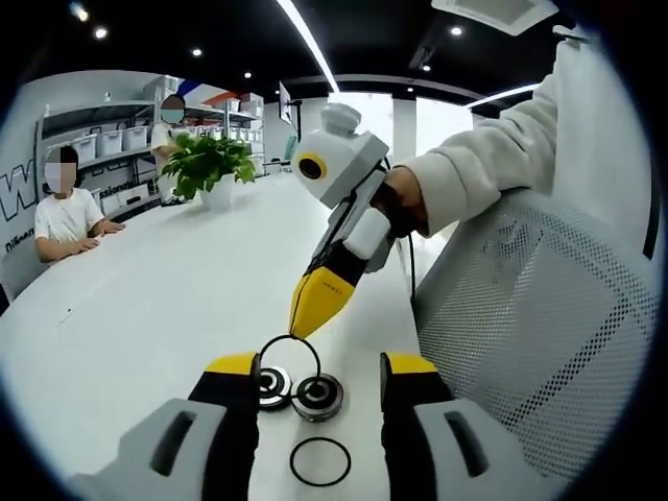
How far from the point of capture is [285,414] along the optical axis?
143 mm

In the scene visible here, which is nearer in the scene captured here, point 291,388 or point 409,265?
point 291,388

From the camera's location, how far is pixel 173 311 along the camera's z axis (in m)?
0.245

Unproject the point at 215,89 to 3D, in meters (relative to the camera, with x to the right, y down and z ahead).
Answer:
(-2.086, -3.018, 2.766)

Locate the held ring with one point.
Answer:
(289, 354)

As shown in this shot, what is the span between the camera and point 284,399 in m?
0.144

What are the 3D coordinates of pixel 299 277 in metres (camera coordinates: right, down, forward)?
(-0.047, 0.035, 0.332)

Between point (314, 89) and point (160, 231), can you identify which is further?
point (314, 89)

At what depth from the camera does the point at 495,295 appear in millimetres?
168

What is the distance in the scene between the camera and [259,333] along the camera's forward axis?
22.6cm

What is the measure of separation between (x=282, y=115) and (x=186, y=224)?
5.051 feet

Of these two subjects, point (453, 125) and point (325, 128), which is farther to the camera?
point (453, 125)

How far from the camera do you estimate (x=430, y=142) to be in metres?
4.487

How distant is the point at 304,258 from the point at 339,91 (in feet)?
18.491

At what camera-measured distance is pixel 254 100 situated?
130.47 inches

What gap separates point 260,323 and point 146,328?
0.171 meters

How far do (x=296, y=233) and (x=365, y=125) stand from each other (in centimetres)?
527.0

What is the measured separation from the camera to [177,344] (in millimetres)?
196
